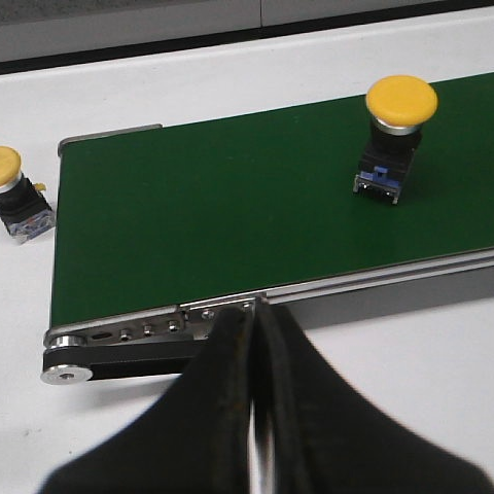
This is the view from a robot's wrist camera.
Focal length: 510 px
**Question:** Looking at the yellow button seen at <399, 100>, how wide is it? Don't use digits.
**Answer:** thirty-seven millimetres

